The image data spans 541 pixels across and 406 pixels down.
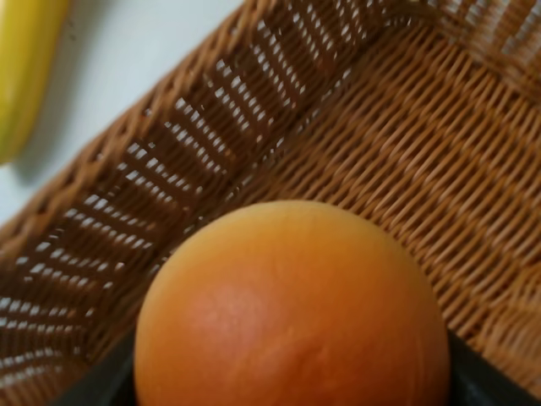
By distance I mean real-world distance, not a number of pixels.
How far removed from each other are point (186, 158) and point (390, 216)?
9.5 centimetres

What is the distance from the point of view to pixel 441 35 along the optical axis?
24.7cm

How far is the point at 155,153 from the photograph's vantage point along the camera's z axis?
200 millimetres

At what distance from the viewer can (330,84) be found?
247 mm

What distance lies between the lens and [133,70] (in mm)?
280

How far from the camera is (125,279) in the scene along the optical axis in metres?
0.232

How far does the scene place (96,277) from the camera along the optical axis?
0.221 metres

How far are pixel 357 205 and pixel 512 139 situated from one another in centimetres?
7.6

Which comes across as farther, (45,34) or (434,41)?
(45,34)

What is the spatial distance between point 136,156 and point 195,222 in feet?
0.180

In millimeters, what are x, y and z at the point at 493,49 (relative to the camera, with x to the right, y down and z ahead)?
(103, -72, 237)

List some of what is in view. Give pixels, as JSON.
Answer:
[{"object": "round orange fruit", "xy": [291, 309]}]

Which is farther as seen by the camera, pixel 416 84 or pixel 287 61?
pixel 416 84

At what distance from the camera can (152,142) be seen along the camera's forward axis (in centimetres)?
19.6

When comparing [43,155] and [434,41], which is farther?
[43,155]

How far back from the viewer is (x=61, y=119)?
28.0 cm

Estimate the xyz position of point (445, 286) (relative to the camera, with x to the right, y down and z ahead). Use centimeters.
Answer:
(7.7, 3.5, 22.4)

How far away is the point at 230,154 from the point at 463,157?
0.348 feet
